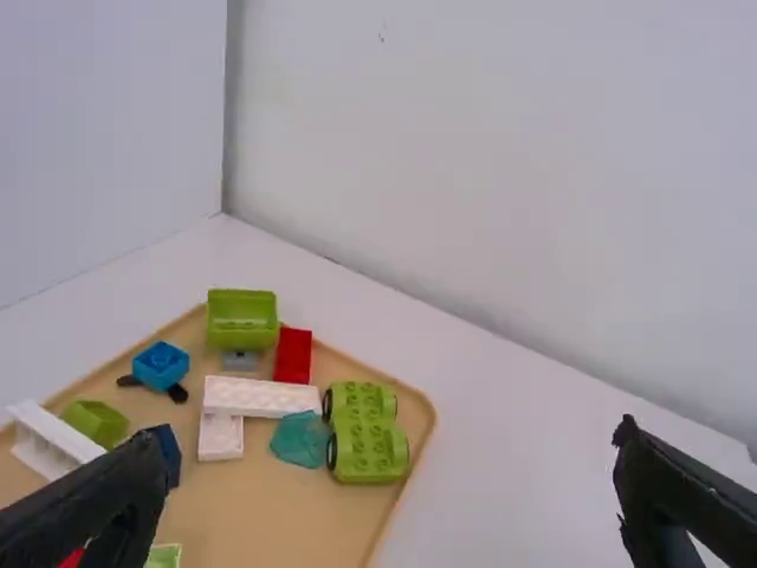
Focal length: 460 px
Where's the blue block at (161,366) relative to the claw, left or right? Left.
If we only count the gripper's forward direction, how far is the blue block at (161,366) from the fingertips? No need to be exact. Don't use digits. Twenty-four centimetres.
